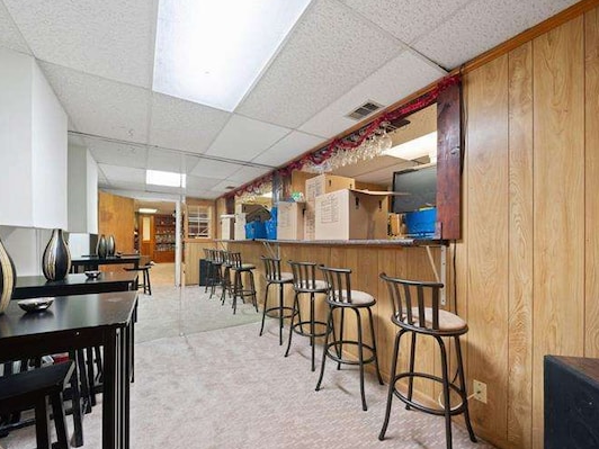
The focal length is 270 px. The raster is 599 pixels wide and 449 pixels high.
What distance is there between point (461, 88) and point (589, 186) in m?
0.93

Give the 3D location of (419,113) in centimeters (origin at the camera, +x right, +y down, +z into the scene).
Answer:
(103, -96, 230)

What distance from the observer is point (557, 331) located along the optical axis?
1349 millimetres

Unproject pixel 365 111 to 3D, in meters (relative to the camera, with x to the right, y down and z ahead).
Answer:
(0.57, -0.99, 2.34)

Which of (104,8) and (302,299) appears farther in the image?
(302,299)

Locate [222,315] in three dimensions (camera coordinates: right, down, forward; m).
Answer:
(-1.15, 1.35, 3.91)

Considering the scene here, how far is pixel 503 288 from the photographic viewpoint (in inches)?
61.0

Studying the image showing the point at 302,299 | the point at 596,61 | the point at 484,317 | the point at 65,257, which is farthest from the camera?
the point at 302,299

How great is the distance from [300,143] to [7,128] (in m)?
2.33

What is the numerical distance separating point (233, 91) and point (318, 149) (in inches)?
55.1

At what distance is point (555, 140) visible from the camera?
1.37m

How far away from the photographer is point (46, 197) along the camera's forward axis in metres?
1.89

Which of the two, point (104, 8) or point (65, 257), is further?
point (65, 257)

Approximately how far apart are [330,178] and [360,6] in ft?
5.36

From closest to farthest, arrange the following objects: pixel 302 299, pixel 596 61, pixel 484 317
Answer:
1. pixel 596 61
2. pixel 484 317
3. pixel 302 299

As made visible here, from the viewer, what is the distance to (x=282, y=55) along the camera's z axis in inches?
63.8

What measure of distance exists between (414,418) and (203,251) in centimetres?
496

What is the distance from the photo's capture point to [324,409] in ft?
5.99

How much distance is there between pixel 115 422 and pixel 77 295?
0.96 metres

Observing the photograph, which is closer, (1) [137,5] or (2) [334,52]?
(1) [137,5]

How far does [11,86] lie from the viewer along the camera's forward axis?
1.61 m

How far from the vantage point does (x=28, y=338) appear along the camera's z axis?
0.91 metres

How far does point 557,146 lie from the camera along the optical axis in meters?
1.36
